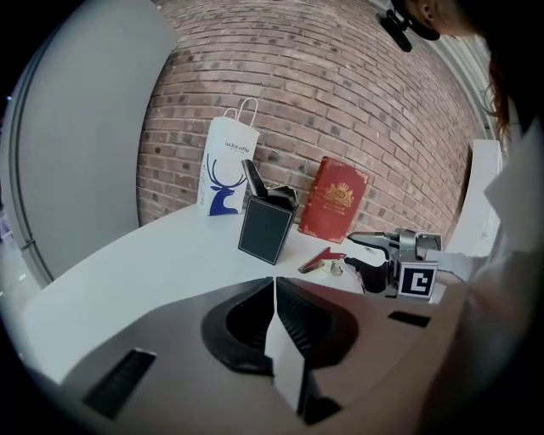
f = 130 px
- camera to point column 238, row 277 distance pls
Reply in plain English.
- Somewhere near 19.6cm.
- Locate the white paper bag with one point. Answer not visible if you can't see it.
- column 227, row 166
